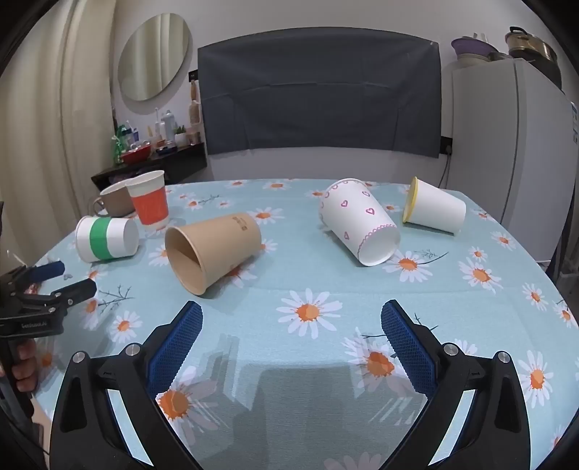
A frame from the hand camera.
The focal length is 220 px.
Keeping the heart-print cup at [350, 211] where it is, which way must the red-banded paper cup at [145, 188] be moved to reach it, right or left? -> right
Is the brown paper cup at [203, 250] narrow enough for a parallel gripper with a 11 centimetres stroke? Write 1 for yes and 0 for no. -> 1
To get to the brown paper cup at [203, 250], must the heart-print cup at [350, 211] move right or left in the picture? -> left
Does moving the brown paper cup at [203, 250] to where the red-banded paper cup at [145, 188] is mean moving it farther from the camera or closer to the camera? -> farther
